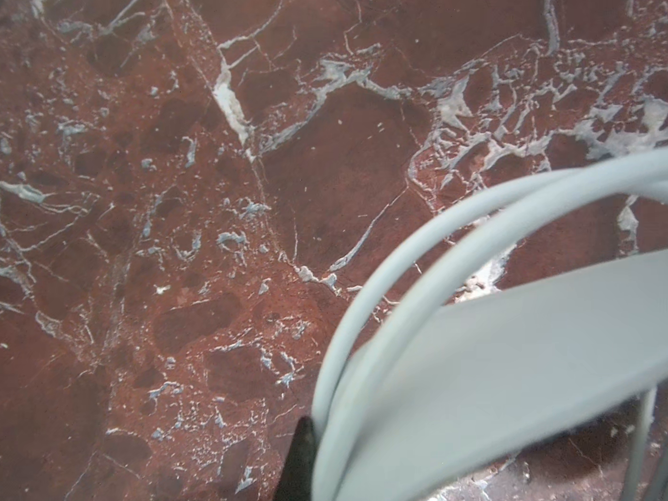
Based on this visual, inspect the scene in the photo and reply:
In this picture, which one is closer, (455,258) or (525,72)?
(455,258)

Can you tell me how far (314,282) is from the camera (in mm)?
178

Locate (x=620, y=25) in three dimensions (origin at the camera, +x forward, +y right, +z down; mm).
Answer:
(172, 149, -110)

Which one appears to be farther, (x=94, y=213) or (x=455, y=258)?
(x=94, y=213)

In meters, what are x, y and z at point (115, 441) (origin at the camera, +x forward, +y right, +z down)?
(0.183, -0.127, 0.104)

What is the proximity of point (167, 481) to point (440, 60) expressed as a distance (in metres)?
0.269

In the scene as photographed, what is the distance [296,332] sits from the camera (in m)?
0.179

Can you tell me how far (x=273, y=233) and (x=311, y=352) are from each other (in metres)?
0.065

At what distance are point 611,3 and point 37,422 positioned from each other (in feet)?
1.265

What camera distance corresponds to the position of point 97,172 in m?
0.179

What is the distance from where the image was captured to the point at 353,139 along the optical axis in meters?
0.176

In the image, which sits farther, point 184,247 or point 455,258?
point 184,247

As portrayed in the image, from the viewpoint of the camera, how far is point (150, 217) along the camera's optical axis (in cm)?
17.9

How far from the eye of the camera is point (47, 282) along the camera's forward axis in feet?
0.596

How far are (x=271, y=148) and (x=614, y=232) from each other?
0.619ft

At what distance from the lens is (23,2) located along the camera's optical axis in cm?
17.7

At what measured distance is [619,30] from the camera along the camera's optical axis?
6.76 inches

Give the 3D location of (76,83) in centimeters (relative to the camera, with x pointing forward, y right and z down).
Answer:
(17.8, -14.8, -8.9)

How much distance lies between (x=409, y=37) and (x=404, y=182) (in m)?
0.073

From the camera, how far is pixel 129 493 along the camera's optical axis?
0.184 metres

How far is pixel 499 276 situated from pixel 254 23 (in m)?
0.186
